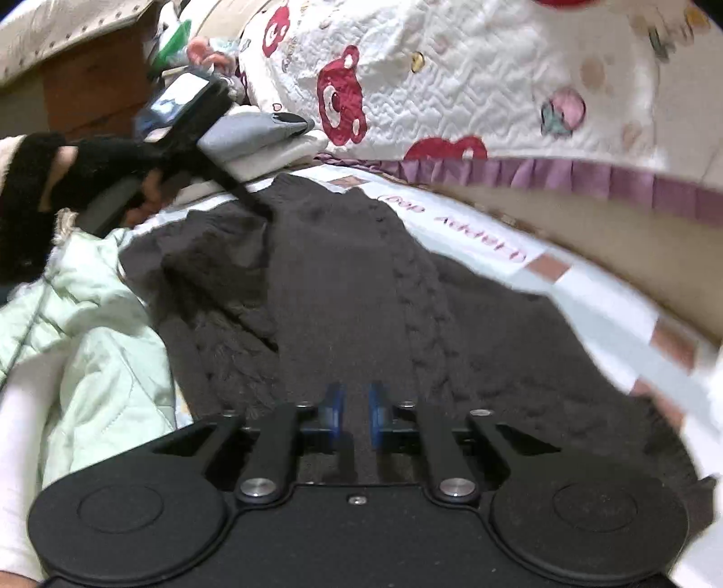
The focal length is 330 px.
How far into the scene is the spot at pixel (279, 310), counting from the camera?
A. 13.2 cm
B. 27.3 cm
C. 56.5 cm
B

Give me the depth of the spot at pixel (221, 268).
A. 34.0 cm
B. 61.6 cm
A

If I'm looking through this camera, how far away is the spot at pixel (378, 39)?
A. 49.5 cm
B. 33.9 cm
A

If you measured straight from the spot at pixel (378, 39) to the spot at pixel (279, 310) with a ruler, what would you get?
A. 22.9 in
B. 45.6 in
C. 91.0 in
A

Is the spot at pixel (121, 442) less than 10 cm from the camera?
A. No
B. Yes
A

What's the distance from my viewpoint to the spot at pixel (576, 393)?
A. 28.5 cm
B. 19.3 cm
B

